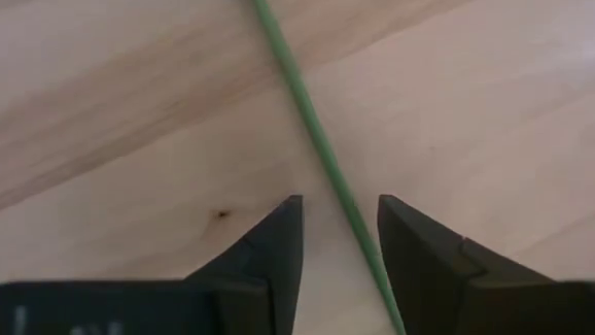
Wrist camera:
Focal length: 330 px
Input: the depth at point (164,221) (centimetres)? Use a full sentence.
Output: Point (164,221) is at a depth of 10.4 centimetres.
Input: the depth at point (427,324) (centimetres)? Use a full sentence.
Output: Point (427,324) is at a depth of 7.1 centimetres.
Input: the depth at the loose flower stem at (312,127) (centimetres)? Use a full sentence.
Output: The loose flower stem at (312,127) is at a depth of 10.6 centimetres.
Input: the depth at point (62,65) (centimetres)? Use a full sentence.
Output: Point (62,65) is at a depth of 9.2 centimetres.
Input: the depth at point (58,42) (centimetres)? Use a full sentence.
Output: Point (58,42) is at a depth of 9.1 centimetres.
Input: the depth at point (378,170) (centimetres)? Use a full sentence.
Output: Point (378,170) is at a depth of 11.3 centimetres.
